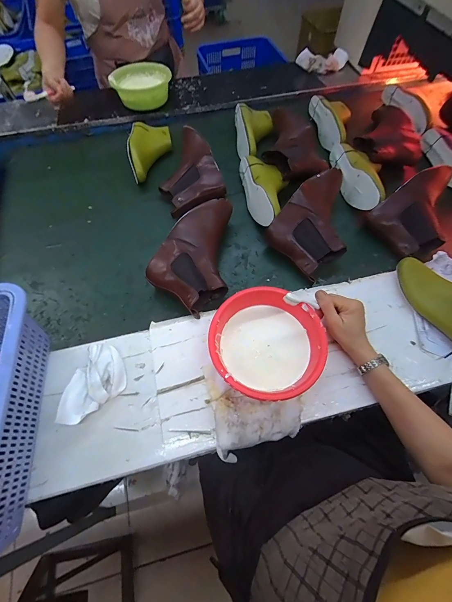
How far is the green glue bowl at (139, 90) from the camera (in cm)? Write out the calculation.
Endpoints: (108, 79), (171, 79)
Real span ≈ 21.1 cm
Apparent span = 171 - 108 = 63 px
Focal length ≈ 270 px
Depth = focal length * real span / apparent span = 270 * 21.1 / 63 = 90.4 cm
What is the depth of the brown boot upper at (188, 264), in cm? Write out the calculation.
Endpoints: (197, 205), (197, 317)
Real span ≈ 24.6 cm
Apparent span = 317 - 205 = 112 px
Depth = focal length * real span / apparent span = 270 * 24.6 / 112 = 59.3 cm
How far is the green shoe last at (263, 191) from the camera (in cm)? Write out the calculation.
Endpoints: (251, 155), (267, 227)
Real span ≈ 18.6 cm
Apparent span = sqrt((267 - 251)^2 + (227 - 155)^2) = 74 px
Depth = focal length * real span / apparent span = 270 * 18.6 / 74 = 67.9 cm
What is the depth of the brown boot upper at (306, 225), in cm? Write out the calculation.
Endpoints: (340, 171), (271, 246)
Real span ≈ 23.9 cm
Apparent span = sqrt((340 - 271)^2 + (246 - 171)^2) = 102 px
Depth = focal length * real span / apparent span = 270 * 23.9 / 102 = 63.3 cm
